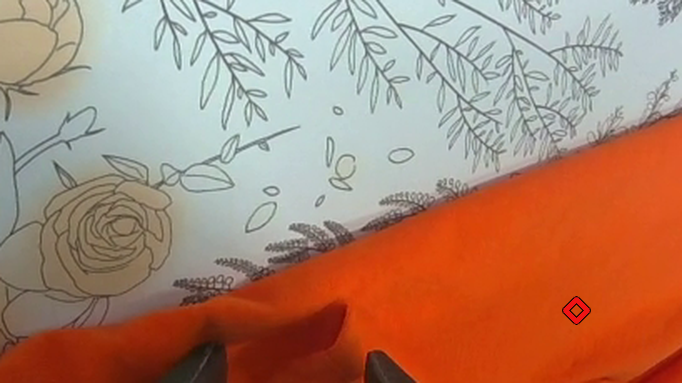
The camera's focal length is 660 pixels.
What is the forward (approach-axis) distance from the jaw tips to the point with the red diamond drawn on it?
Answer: 5.7 centimetres.
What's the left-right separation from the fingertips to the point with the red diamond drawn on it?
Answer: Right: 9.9 centimetres.
